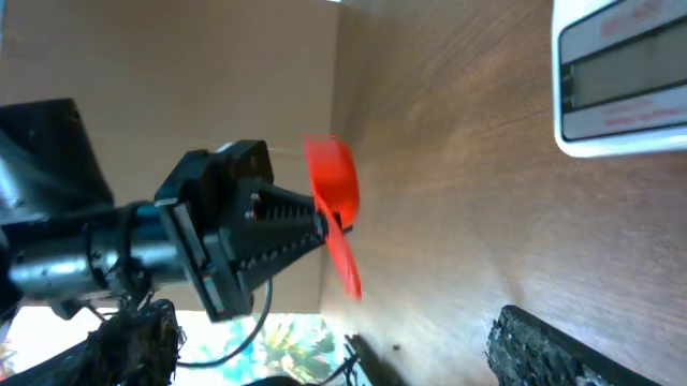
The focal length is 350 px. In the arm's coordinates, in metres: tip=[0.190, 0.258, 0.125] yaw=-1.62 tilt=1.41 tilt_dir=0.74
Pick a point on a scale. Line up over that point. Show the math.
Scale: at (618, 42)
Spot straight below the gripper: right of the picture
Offset right in the picture ~ 0.011 m, ignoring height (the point only appears left of the landing spot because of the viewpoint)
Offset up in the picture ~ 0.111 m
Picture right, in the arm's axes = (cos(yaw), sin(yaw)) = (cos(-1.62), sin(-1.62)) = (-0.049, -0.999)
Picture up, in the arm's axes = (-sin(yaw), cos(yaw)) = (0.999, -0.049)
Move = offset right * picture right + offset up * picture up = 0.011 * (-0.049, -0.999) + 0.111 * (0.999, -0.049) = (0.110, -0.016) m
Goal = tip + move = (0.190, 0.258) + (0.110, -0.016) = (0.300, 0.242) m
Distance to move = sqrt(0.110**2 + (-0.016)**2) = 0.111 m
Lined up before moving (within 0.02 m)? 0.111 >= 0.02, so no
